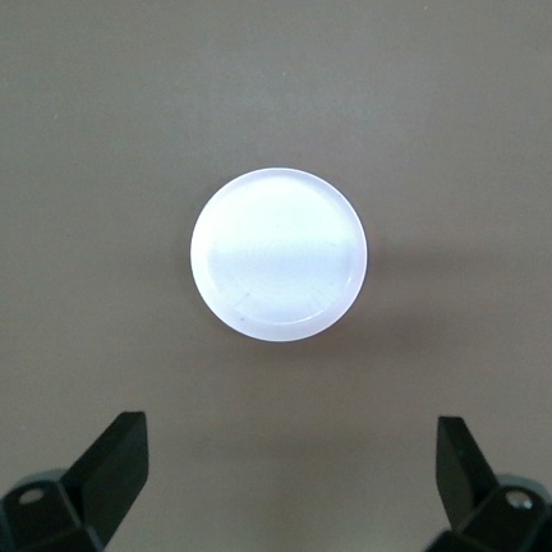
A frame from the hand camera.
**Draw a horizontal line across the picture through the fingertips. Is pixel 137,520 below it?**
yes

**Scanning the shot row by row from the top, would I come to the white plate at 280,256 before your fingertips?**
yes

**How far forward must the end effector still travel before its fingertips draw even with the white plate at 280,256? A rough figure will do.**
37 cm

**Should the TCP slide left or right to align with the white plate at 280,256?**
left

